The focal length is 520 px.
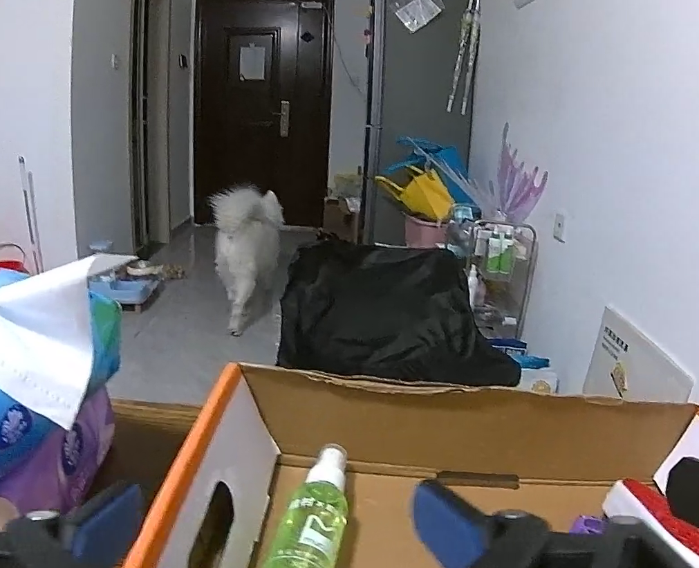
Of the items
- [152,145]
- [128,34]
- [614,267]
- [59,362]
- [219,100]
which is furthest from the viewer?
[219,100]

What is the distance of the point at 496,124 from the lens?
2.299 metres

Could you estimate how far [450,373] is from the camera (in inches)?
49.31

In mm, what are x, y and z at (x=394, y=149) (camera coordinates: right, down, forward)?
(248, -718, 2688)

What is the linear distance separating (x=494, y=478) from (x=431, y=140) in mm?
2606

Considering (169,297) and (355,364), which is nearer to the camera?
(355,364)

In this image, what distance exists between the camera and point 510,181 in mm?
2087

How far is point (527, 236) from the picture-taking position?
1779 millimetres

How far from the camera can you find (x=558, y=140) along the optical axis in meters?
1.644

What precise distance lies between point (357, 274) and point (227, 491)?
3.736ft

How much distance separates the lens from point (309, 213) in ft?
14.938

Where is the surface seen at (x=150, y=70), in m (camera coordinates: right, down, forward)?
(-1.399, -1.626, 3.404)

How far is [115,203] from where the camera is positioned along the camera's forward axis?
282.5cm

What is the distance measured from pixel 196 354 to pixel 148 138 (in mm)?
2096

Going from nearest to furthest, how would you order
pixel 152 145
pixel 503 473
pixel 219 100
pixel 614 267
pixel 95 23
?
pixel 503 473
pixel 614 267
pixel 95 23
pixel 152 145
pixel 219 100

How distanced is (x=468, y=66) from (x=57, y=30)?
2.084 metres

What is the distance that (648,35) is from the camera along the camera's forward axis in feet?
3.450

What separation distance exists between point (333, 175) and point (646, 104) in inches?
138.14

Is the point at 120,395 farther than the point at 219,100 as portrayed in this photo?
No

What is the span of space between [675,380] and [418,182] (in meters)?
1.685

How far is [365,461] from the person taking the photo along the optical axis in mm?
317

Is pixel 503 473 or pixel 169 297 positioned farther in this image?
pixel 169 297

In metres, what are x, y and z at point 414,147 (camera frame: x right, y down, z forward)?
(0.336, -0.690, 2.544)
